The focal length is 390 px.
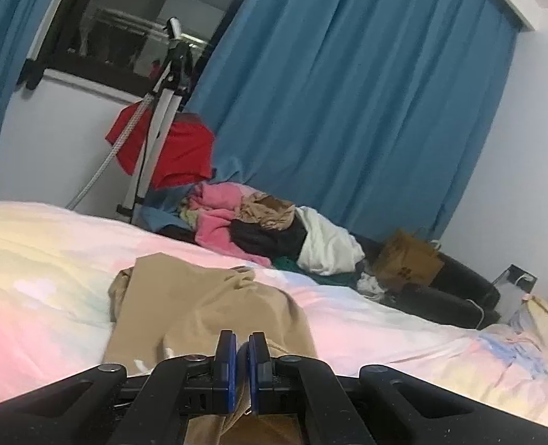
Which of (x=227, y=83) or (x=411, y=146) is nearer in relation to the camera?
(x=227, y=83)

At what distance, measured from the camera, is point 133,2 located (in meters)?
1.61

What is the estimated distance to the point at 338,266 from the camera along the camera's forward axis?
1.45 metres

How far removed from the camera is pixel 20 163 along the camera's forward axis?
1.49 m

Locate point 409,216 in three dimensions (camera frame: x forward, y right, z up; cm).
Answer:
(221.9, 79.0, 4.2)

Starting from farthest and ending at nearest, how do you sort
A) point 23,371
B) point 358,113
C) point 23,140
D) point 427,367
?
point 358,113, point 23,140, point 427,367, point 23,371

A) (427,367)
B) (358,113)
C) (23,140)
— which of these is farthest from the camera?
(358,113)

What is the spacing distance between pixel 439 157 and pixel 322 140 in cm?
77.5

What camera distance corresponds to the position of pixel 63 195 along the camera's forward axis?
5.242 feet

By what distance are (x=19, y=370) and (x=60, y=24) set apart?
1801 millimetres

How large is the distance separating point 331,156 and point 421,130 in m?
0.57

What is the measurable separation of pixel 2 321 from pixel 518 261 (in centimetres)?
219.4

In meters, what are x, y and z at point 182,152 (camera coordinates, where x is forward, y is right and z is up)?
(1.377, -0.326, 0.252)

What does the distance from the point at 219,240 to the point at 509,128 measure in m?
1.87

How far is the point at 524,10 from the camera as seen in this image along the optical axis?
190.1cm

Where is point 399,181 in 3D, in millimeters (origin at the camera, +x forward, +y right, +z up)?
(2114, 698, 231)

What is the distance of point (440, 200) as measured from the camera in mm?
2267

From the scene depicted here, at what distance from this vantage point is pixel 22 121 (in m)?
1.45

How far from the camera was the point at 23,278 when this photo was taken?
1.220 ft

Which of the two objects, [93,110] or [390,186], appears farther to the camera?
[390,186]

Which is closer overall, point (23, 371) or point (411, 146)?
point (23, 371)

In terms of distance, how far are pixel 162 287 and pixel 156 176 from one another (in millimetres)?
1039

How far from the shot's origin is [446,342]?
2.794 feet
